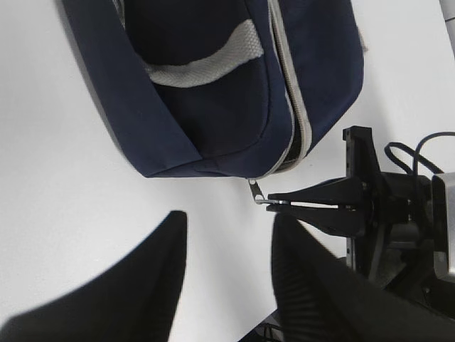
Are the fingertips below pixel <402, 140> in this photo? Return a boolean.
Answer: True
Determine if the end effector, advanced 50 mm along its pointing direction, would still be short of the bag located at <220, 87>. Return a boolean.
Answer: True
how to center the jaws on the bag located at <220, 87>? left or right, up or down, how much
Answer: Left 7 mm / up 39 mm
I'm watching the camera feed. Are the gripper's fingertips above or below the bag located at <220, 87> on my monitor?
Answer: Below
